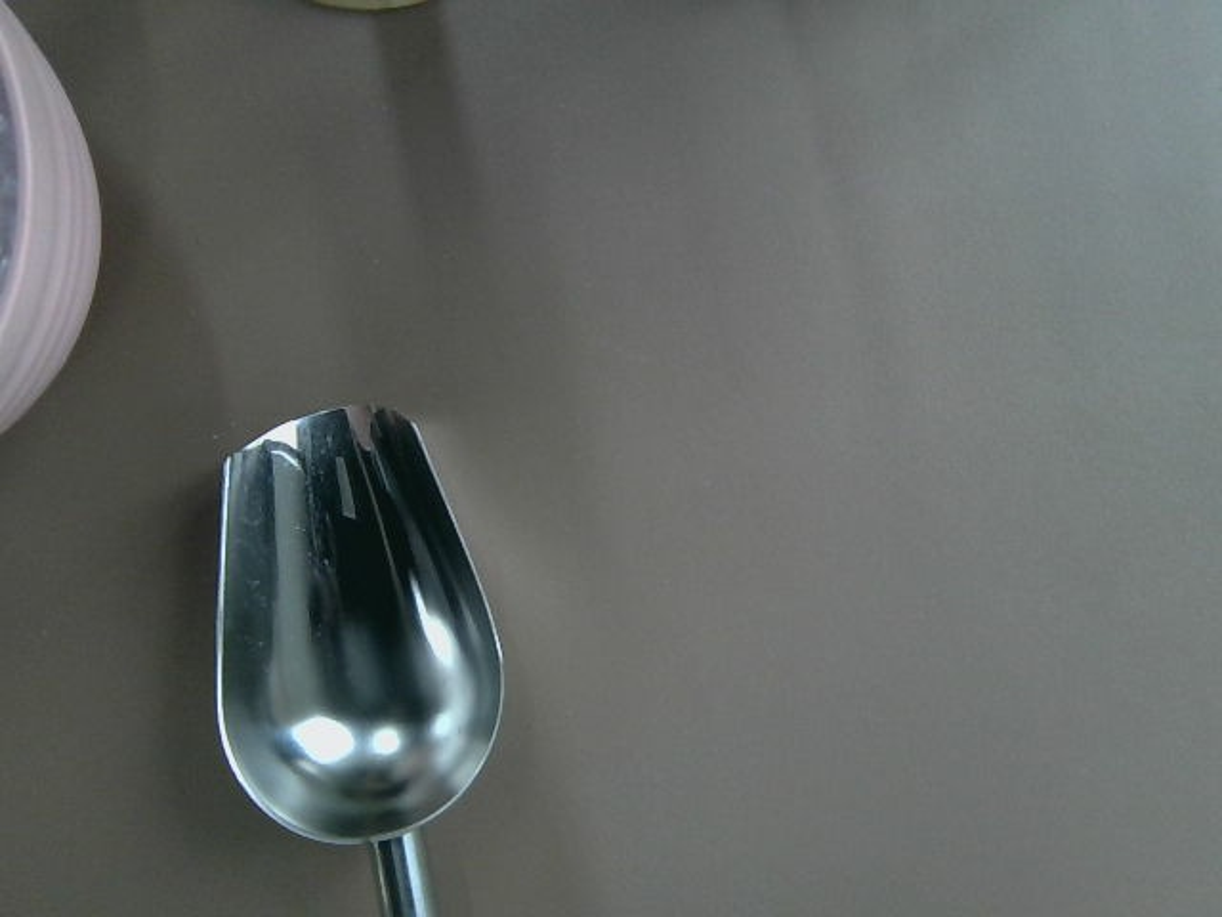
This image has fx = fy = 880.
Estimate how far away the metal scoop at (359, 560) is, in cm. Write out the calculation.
True size: about 14.9 cm
Opposite edges: (359, 407), (359, 841)
Size in pixels = 841 - 407 = 434 px
Distance = focal length * true size / size in pixels = 880 * 14.9 / 434 = 30.2 cm
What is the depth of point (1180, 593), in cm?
33.5
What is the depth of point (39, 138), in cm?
24.0
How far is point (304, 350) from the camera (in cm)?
33.1
